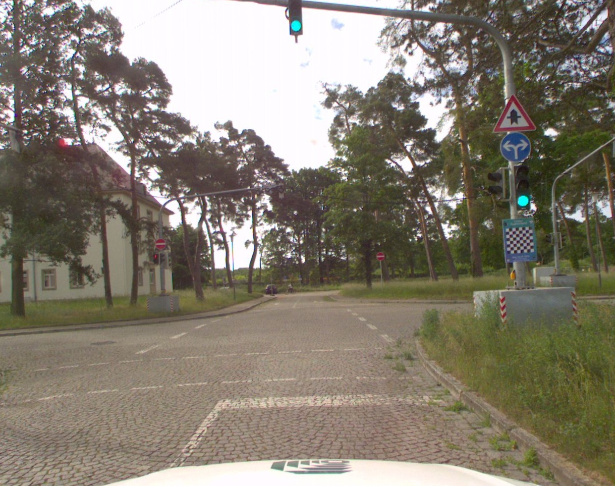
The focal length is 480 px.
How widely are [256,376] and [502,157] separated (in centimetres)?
630

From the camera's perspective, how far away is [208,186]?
28942 mm

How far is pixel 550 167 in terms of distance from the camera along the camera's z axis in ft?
125

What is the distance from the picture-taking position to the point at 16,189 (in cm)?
2362

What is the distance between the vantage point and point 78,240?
2353 cm

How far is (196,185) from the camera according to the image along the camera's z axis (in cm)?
2918

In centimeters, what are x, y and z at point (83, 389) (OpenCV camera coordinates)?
(-368, 238, 770)

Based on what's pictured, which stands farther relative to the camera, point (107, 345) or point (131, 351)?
point (107, 345)

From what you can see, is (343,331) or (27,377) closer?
(27,377)

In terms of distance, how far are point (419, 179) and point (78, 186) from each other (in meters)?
26.4

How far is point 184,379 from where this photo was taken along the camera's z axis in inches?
308

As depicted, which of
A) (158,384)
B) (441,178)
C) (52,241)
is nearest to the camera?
(158,384)

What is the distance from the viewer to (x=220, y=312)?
27476mm

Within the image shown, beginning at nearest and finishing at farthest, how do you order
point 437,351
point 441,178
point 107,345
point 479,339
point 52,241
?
1. point 479,339
2. point 437,351
3. point 107,345
4. point 52,241
5. point 441,178

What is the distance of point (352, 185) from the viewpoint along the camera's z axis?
122ft

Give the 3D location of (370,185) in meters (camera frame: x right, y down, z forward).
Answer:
(4.87, -4.36, 38.03)

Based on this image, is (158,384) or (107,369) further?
(107,369)

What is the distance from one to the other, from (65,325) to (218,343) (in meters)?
13.0

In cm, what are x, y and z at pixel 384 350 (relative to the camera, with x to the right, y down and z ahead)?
(163, 226, 1015)

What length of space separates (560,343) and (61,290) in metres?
52.6

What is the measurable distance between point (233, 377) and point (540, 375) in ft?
15.0

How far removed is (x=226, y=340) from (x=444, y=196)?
22440 millimetres

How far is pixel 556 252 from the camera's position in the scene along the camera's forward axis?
88.9 ft
